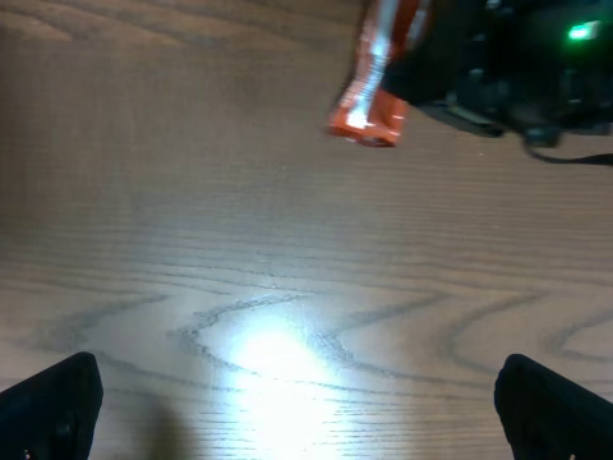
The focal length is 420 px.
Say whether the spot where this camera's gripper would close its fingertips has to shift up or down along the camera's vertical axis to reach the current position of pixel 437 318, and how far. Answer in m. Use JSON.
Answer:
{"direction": "down", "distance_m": 0.038}

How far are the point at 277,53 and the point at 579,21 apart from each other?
0.616ft

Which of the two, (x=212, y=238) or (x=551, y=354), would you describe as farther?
(x=551, y=354)

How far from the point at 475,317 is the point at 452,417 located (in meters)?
0.090

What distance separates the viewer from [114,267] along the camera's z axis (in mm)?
309

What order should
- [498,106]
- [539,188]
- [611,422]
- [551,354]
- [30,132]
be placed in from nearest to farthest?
[611,422] < [498,106] < [30,132] < [539,188] < [551,354]

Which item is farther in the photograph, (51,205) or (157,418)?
(157,418)

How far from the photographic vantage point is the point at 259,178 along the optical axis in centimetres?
30.8

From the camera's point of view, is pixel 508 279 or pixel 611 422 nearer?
pixel 611 422

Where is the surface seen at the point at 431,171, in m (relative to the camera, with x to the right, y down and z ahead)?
(0.095, -0.044, 0.319)

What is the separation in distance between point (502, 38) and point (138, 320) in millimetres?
298

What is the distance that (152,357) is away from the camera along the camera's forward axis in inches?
12.70

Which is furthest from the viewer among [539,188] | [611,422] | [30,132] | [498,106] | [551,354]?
[551,354]

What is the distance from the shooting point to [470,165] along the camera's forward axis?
0.321 meters

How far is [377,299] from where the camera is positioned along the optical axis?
33.1 centimetres

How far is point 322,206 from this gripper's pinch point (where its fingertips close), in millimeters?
227

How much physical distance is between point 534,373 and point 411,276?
25.3 cm

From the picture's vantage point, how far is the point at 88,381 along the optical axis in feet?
0.298

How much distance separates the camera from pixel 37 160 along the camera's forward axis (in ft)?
0.958

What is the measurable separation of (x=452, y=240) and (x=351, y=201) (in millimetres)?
87

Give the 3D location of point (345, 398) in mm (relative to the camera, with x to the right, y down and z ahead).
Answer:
(32, 139, 342)

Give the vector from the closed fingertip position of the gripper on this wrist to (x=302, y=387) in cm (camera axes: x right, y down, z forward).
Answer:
(-0.1, 9.5, 24.2)

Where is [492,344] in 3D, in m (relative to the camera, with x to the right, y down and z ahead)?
(0.154, 0.095, 0.346)

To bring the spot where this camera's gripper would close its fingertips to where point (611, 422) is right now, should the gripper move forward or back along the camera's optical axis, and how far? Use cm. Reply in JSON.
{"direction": "back", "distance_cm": 3.2}

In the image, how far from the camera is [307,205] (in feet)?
1.032

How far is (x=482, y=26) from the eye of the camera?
188 millimetres

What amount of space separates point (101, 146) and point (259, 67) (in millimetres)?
127
